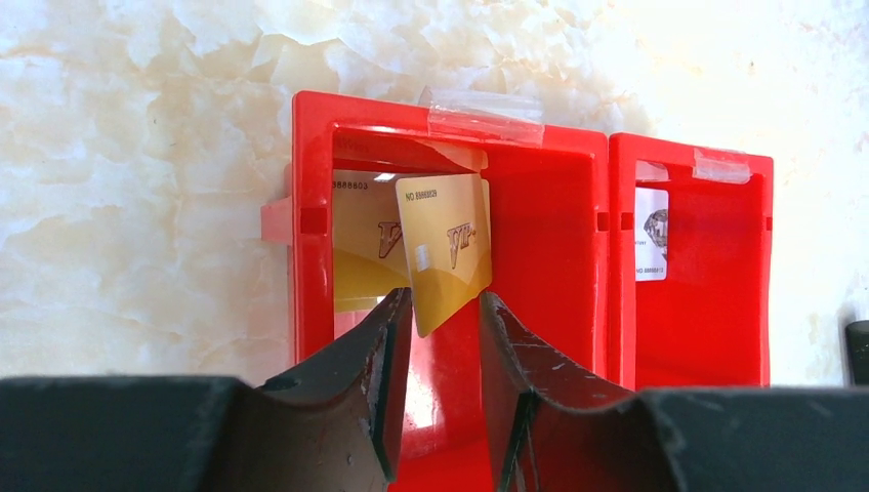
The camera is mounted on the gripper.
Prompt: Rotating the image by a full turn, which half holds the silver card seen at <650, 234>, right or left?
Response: right

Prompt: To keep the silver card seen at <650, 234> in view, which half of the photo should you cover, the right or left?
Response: left

